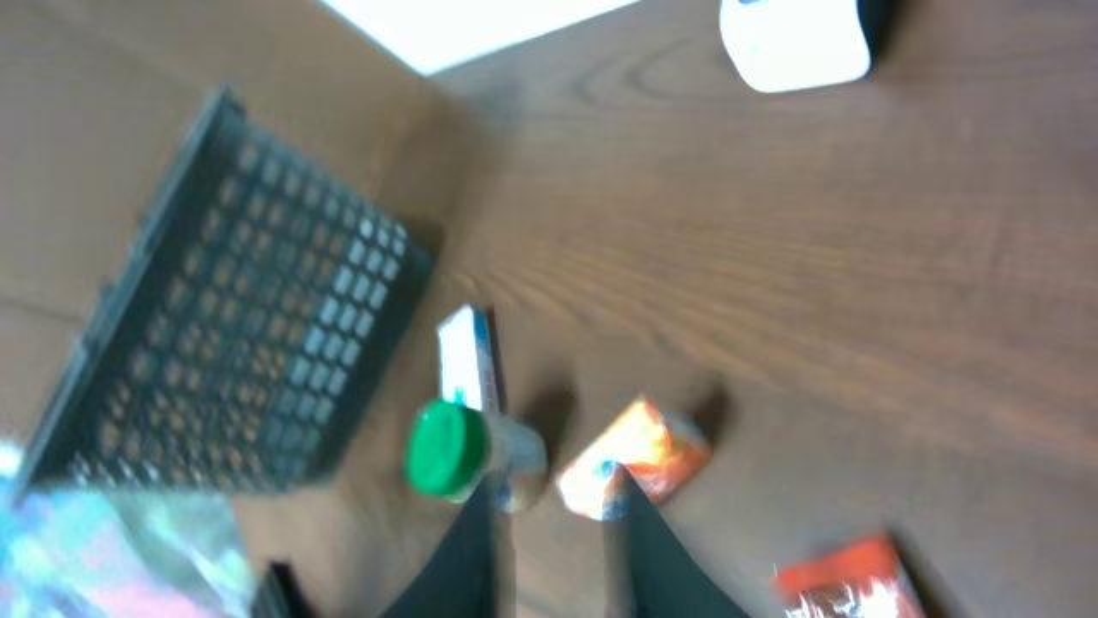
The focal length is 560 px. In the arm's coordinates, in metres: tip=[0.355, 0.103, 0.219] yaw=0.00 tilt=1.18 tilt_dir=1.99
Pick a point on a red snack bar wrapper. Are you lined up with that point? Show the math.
Red snack bar wrapper: pixel (844, 584)
Going straight down, the gripper lands at: (927, 607)
Gap right in the picture ≈ -0.026 m
Gap up in the picture ≈ 0.009 m
Picture right, in the arm's axes = (cos(yaw), sin(yaw)) = (cos(0.00), sin(0.00)) = (1.000, 0.000)
Picture up, in the arm's axes = (-sin(yaw), cos(yaw)) = (0.000, 1.000)
Move = gap right · picture right + gap up · picture up = -0.026 · (1.000, 0.000) + 0.009 · (0.000, 1.000) = (-0.026, 0.009) m
Goal = tip + move = (0.355, 0.103) + (-0.026, 0.009) = (0.329, 0.112) m
Distance to move = √((-0.026)² + 0.009²) = 0.028 m
Lined up (within 0.02 m)? 0.028 ≥ 0.02, so no
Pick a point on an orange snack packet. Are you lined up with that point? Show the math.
Orange snack packet: pixel (649, 443)
Going straight down, the gripper lands at: (927, 607)
Gap right in the picture ≈ -0.097 m
Gap up in the picture ≈ 0.081 m
Picture right, in the arm's axes = (cos(yaw), sin(yaw)) = (cos(0.00), sin(0.00)) = (1.000, 0.000)
Picture up, in the arm's axes = (-sin(yaw), cos(yaw)) = (0.000, 1.000)
Move = gap right · picture right + gap up · picture up = -0.097 · (1.000, 0.000) + 0.081 · (0.000, 1.000) = (-0.097, 0.081) m
Goal = tip + move = (0.355, 0.103) + (-0.097, 0.081) = (0.258, 0.184) m
Distance to move = √((-0.097)² + 0.081²) = 0.126 m
Lined up (within 0.02 m)? 0.126 ≥ 0.02, so no
